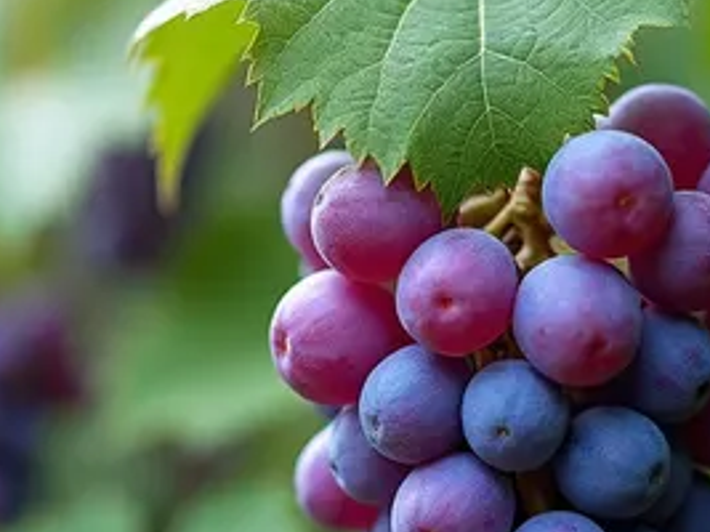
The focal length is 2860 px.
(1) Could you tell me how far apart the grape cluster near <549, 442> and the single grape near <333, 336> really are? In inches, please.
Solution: 1.3 inches
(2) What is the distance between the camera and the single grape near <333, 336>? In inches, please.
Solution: 15.5 inches
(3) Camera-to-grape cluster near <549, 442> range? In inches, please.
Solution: 15.1 inches
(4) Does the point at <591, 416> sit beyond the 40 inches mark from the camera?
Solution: no
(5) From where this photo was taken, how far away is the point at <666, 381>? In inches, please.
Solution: 15.3 inches
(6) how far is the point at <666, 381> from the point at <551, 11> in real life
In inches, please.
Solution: 2.1 inches
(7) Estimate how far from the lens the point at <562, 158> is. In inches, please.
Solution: 15.0 inches
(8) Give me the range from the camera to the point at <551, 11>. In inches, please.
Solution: 15.6 inches
